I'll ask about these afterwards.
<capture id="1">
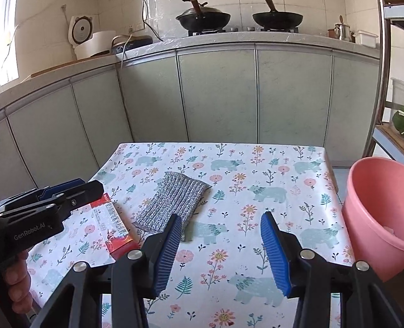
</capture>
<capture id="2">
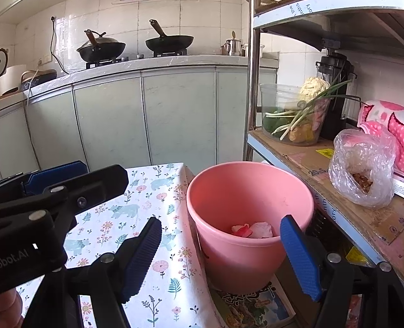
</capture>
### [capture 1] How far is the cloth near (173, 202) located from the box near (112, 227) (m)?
0.107m

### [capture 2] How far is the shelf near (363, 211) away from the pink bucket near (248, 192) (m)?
0.257m

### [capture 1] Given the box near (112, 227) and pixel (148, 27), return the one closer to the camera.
the box near (112, 227)

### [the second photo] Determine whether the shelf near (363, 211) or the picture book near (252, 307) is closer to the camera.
the shelf

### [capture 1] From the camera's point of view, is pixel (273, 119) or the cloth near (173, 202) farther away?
pixel (273, 119)

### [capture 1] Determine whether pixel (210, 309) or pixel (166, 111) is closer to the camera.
pixel (210, 309)

